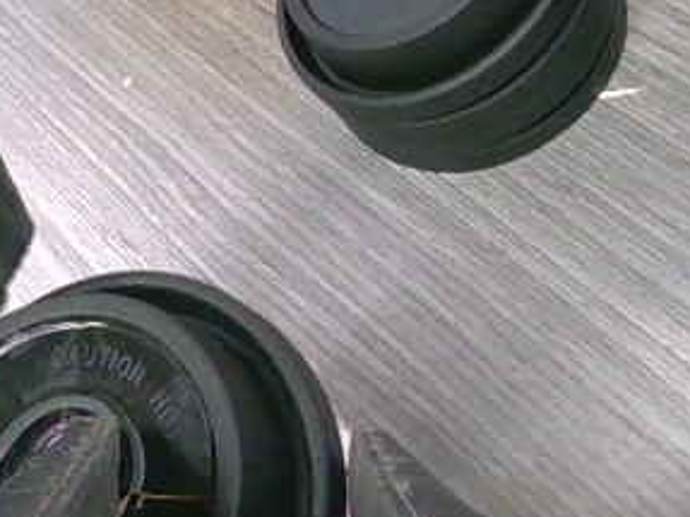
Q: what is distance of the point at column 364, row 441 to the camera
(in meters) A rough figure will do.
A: 0.14 meters
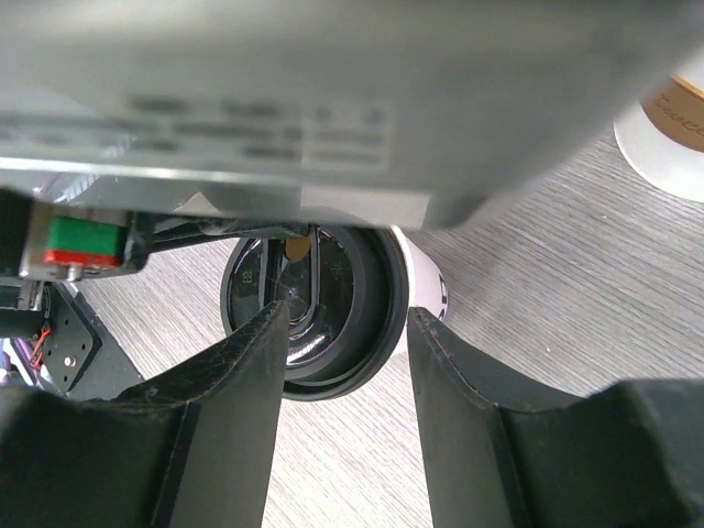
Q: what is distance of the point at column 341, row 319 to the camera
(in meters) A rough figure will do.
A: 0.16 meters
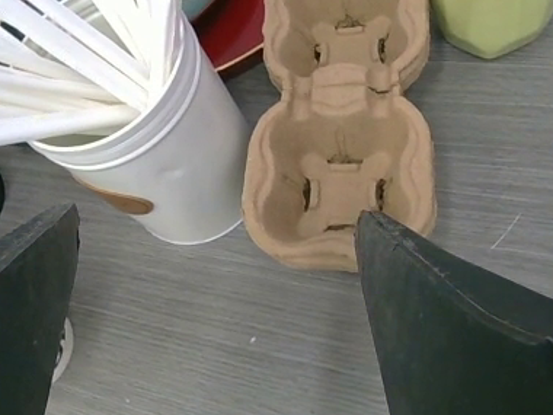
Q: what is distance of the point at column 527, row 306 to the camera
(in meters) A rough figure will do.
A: 0.09 meters
